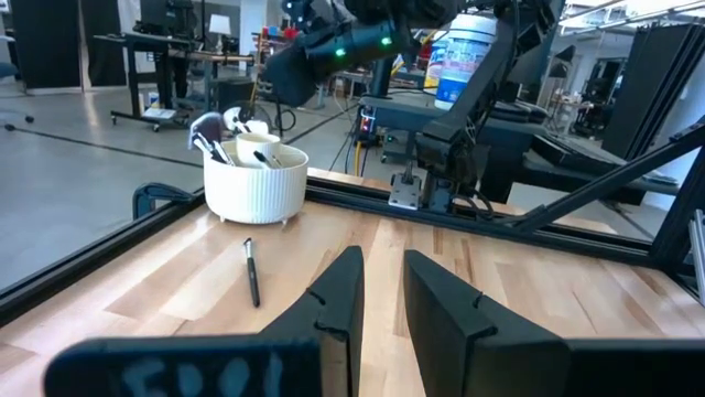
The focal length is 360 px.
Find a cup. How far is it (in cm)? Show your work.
Position in the image: (266, 143)
Edges: (236, 150), (279, 150)
Apparent size = 279 - 236 = 43 px
Real size ≈ 5.8 cm
Distance = focal length · real size / apparent size = 360 · 5.8 / 43 = 48.6 cm
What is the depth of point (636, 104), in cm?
328.5
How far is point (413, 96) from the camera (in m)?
1.018
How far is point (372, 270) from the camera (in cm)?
44.8
